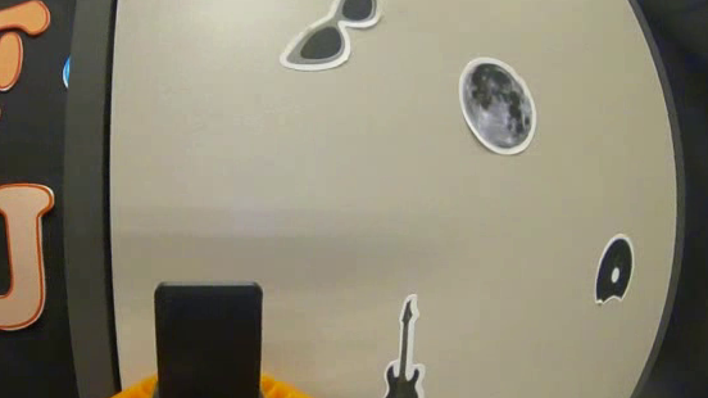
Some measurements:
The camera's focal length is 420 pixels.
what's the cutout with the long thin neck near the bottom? an electric guitar
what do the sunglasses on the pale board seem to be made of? they look like a flat paper or sticker cutout.
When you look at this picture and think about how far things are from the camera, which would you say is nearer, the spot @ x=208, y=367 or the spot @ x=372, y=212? the spot @ x=208, y=367
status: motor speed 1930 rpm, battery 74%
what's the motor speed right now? the motor speed is 1930 rpm.
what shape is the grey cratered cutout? round, looks a bit oval here
